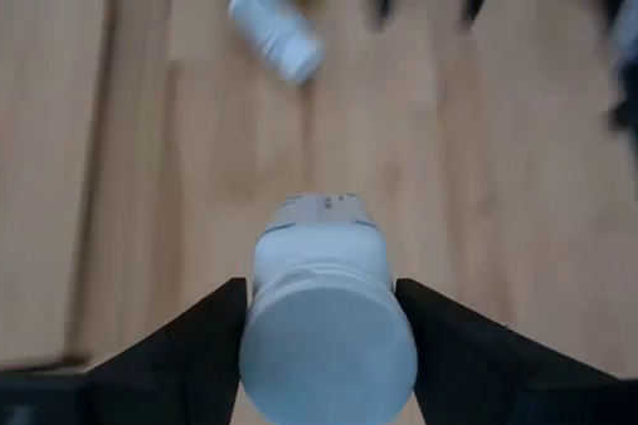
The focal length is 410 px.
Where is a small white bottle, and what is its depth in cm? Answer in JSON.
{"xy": [329, 351], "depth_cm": 8.3}
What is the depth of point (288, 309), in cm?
8.2
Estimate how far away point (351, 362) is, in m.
0.08
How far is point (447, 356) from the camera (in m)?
0.08
